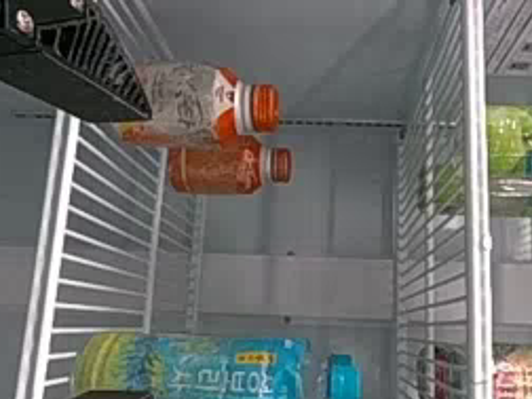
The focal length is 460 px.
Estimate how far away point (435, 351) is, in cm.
48.4
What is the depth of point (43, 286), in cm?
29.5
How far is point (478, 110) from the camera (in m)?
0.315
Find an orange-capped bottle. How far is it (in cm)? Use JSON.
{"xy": [226, 172], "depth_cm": 48.4}
